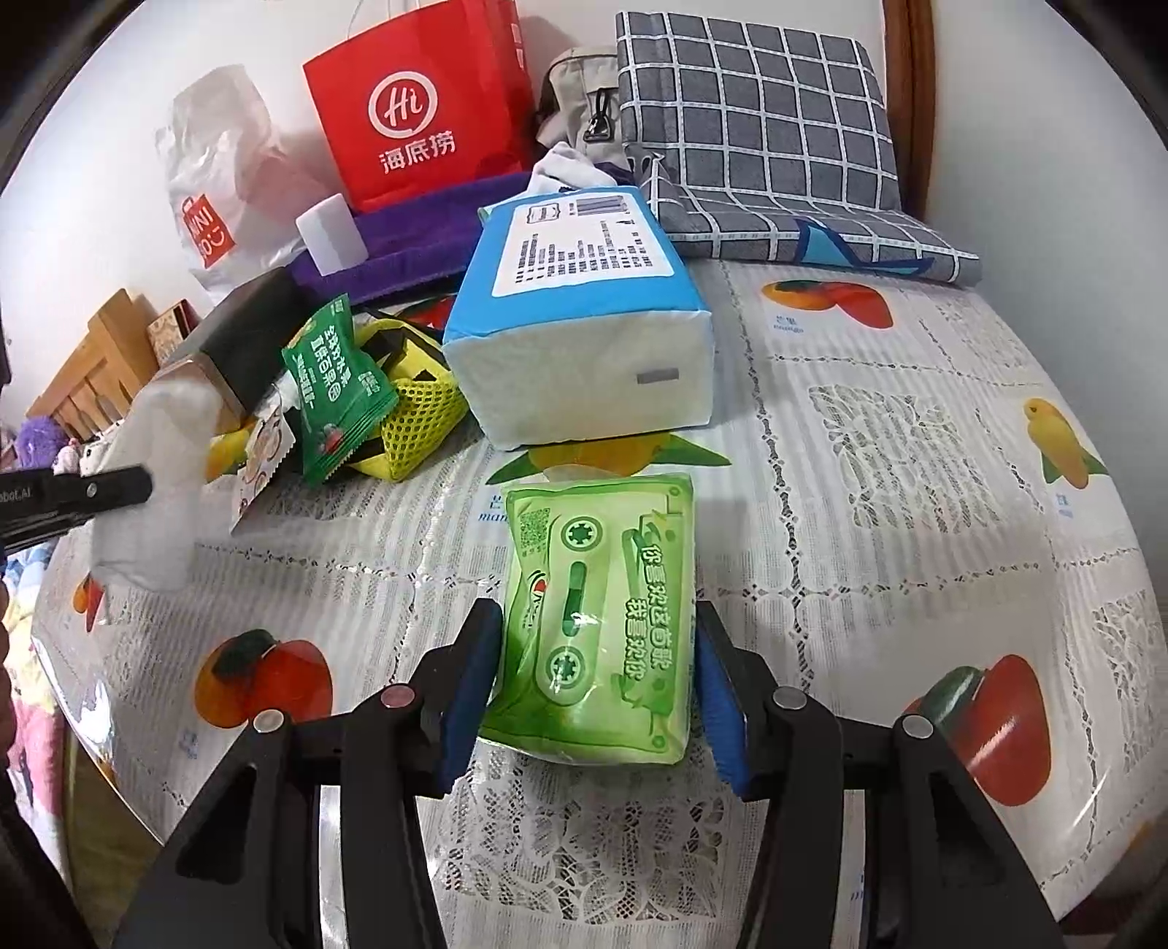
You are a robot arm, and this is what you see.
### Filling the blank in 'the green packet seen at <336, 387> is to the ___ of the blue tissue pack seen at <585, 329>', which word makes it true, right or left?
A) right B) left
B

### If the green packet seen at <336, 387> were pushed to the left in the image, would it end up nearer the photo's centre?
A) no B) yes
A

